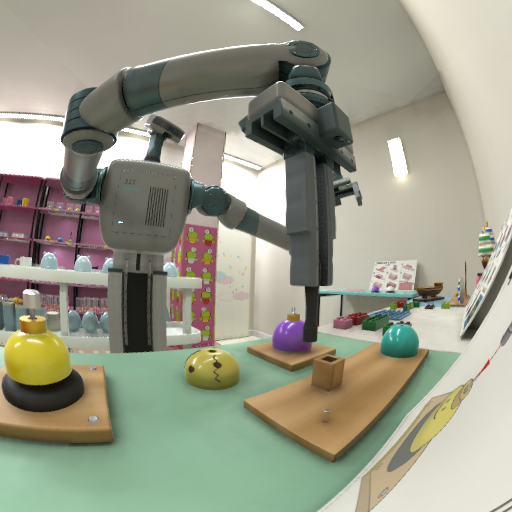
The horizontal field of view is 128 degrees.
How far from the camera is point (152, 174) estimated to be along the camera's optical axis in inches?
25.53

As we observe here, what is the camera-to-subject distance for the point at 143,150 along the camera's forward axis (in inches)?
99.94

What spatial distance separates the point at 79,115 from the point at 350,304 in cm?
242.7

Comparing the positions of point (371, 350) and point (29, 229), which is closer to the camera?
point (371, 350)

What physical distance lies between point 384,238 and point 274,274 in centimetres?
161.7

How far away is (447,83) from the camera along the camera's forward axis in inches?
36.33

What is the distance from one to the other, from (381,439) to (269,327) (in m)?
3.188

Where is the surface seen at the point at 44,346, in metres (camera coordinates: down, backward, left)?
(0.060, -0.098, 0.141)

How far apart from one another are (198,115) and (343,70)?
1618mm

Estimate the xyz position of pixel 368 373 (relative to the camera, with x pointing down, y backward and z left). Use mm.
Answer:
(123, -198, -118)

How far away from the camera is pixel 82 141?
0.249 m

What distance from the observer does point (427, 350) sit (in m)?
0.235

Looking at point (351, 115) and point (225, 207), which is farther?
point (351, 115)

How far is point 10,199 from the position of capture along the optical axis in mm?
1366

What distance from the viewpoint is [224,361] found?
20.3cm

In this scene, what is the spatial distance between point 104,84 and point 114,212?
1.516 feet

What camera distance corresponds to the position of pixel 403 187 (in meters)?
1.787

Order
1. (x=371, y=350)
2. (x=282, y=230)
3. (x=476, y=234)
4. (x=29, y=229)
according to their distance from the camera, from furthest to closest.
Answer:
1. (x=29, y=229)
2. (x=476, y=234)
3. (x=282, y=230)
4. (x=371, y=350)

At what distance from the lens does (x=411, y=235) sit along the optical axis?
1723mm

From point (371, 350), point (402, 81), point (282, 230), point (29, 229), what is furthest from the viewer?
point (29, 229)

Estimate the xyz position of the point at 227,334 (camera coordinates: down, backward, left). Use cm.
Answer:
(112.7, -315.0, 40.9)

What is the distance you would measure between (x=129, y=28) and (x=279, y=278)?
3.229 meters

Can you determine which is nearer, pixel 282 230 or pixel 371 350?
pixel 371 350
